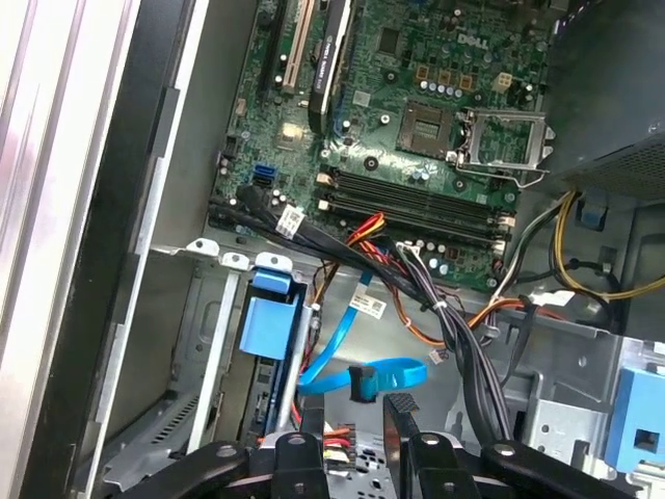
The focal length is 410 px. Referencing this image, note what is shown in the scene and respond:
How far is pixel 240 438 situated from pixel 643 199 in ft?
1.08

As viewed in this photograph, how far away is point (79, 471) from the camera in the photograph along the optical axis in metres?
0.18

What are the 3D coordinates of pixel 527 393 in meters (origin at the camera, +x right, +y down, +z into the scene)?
(0.163, 0.115, 0.338)

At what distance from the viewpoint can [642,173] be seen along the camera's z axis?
0.26 meters

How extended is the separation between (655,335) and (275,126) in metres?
0.33

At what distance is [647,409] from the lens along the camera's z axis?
18.3 centimetres

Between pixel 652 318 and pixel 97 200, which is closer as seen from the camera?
pixel 97 200

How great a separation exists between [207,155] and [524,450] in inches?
10.60

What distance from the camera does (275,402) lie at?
20.2 cm

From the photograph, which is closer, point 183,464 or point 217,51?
point 183,464

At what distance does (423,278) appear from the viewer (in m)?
0.28

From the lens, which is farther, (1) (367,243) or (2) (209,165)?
(2) (209,165)

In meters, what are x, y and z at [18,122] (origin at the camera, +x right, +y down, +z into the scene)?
(-0.267, -0.113, 0.350)

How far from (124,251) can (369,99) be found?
0.24m

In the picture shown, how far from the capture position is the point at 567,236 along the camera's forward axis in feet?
1.15

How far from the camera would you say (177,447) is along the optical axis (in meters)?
0.24

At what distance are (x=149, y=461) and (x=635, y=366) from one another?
0.809 feet

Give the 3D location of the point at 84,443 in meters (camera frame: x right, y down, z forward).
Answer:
(-0.107, 0.083, 0.179)

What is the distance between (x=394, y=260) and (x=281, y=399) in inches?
5.05

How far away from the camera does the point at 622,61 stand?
254 mm

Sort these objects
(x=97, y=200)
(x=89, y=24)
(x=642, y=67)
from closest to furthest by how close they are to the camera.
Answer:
(x=97, y=200)
(x=642, y=67)
(x=89, y=24)

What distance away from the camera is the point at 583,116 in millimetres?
284

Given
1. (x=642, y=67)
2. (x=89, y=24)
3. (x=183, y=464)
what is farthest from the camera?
(x=89, y=24)
